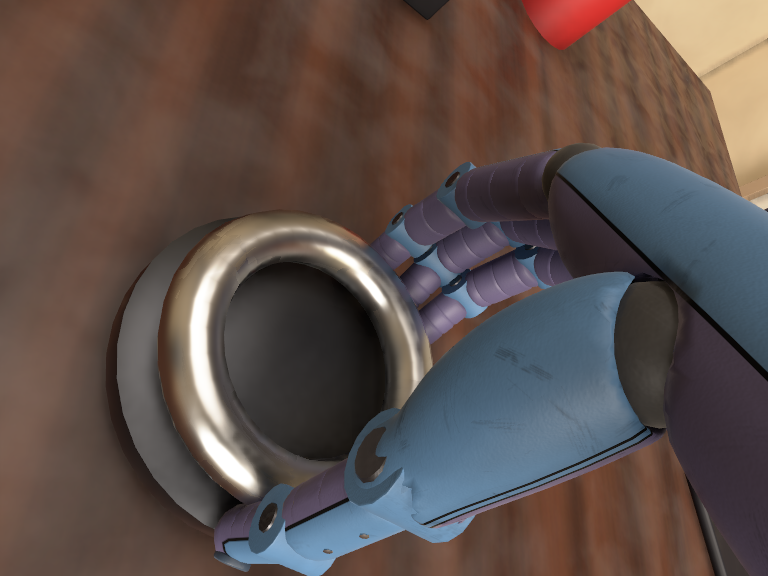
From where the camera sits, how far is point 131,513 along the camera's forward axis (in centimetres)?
16.2

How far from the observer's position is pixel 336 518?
0.392ft

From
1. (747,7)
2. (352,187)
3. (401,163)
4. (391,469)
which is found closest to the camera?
(391,469)

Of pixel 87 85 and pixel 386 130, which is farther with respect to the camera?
pixel 386 130

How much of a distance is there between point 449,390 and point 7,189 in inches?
5.89

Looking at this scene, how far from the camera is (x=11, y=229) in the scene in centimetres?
16.7

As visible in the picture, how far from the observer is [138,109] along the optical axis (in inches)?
8.18

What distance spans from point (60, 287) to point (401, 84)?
0.220 meters

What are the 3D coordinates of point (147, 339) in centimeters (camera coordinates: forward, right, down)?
(16.5, -6.8, 1.5)

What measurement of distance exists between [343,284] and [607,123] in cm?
41.2

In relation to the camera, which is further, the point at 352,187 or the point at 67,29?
the point at 352,187

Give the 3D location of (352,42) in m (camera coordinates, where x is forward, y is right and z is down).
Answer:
(0.308, -0.017, -0.132)

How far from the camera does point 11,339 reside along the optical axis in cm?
15.7

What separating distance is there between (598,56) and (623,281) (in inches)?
22.33

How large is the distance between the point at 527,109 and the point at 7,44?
1.095ft

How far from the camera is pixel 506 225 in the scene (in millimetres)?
191

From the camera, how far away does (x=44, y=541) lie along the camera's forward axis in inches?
5.78

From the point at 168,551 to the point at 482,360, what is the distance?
12.3 centimetres

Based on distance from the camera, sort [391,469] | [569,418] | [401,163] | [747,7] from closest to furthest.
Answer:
[569,418] < [391,469] < [401,163] < [747,7]

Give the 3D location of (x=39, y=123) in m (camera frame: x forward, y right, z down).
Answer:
(0.182, -0.110, -0.052)

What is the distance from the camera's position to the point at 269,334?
0.190m

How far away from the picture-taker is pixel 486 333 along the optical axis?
0.096 meters

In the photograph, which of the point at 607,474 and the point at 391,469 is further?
the point at 607,474
